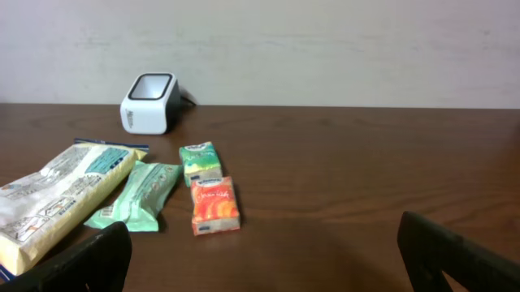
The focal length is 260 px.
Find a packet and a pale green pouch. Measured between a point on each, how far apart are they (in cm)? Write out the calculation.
Packet: at (215, 218), depth ≈ 28.7 cm
Pale green pouch: at (136, 208), depth ≈ 29.1 cm
Difference in the image plane ≈ 9.0 cm
Depth difference = 29.1 − 28.7 = 0.4 cm
Total distance = √(difference in the image plane² + depth difference²) = √(9.0² + 0.4²) = 9.0 cm
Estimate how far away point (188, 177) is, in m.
0.358
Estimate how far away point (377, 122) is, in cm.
53.1
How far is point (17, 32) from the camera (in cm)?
56.9
